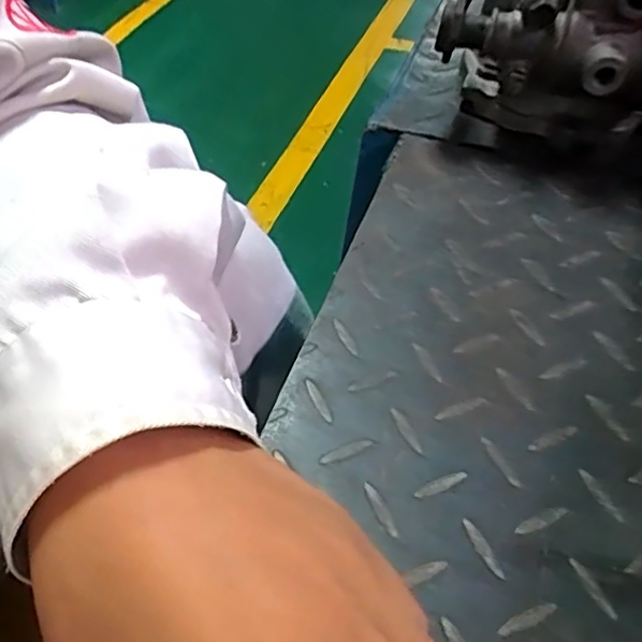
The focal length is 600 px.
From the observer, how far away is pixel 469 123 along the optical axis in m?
0.437

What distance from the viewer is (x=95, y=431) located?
136 millimetres

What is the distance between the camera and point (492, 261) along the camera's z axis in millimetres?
337

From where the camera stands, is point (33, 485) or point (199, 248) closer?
point (33, 485)

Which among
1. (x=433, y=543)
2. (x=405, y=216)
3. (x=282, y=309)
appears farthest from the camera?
(x=405, y=216)

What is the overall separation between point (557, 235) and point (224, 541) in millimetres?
286

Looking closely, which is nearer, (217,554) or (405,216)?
(217,554)

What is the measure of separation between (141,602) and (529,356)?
0.728ft

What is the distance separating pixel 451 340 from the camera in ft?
0.962

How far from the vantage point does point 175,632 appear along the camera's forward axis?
11.5 cm

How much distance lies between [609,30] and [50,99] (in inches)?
11.49

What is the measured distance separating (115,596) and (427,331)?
206 mm

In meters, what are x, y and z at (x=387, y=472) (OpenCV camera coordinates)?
(0.026, 0.062, 0.242)

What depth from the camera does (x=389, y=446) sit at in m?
0.251

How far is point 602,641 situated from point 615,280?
0.186 m

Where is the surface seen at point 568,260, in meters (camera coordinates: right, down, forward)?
(0.124, -0.029, 0.340)

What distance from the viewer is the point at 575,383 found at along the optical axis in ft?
0.939

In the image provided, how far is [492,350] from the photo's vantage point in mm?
293

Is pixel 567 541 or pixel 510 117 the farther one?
pixel 510 117

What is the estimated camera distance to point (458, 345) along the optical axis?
292 mm

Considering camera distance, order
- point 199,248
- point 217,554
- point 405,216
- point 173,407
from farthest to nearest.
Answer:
1. point 405,216
2. point 199,248
3. point 173,407
4. point 217,554

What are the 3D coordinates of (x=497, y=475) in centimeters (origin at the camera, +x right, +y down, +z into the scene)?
(6.9, 6.3, 24.7)

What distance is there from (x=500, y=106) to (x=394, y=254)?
0.504 feet
